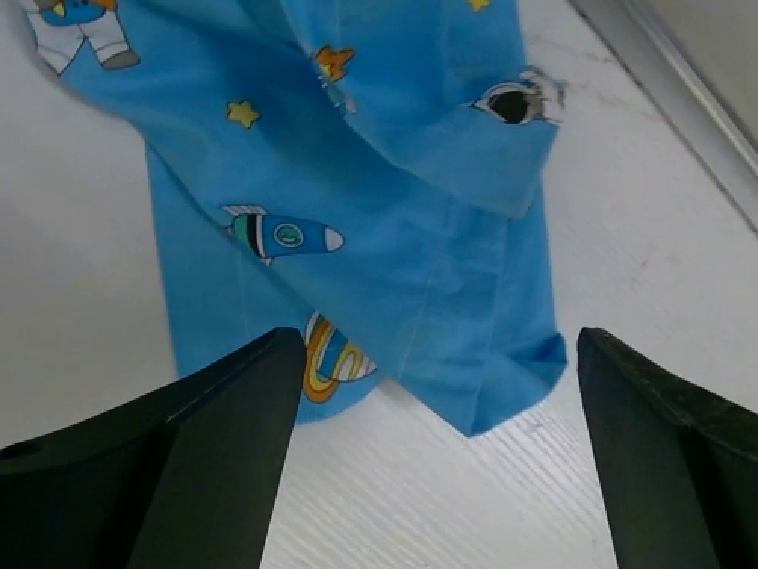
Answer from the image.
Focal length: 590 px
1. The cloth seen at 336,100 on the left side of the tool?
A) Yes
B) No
A
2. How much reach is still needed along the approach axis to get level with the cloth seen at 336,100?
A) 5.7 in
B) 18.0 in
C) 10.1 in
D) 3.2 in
D
